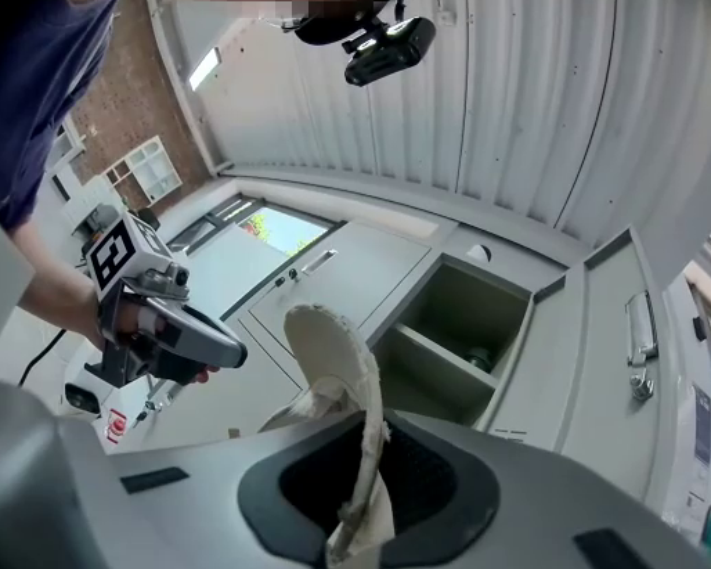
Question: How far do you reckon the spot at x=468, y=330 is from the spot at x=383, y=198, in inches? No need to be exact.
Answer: around 55 in

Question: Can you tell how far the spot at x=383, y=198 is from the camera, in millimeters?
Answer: around 1695 mm

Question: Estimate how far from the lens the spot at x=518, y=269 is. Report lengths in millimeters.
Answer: around 1029 mm

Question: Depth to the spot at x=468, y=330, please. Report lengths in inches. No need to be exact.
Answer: around 24 in

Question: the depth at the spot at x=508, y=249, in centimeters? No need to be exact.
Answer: around 114 cm

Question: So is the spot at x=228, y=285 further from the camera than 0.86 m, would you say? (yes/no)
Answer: yes

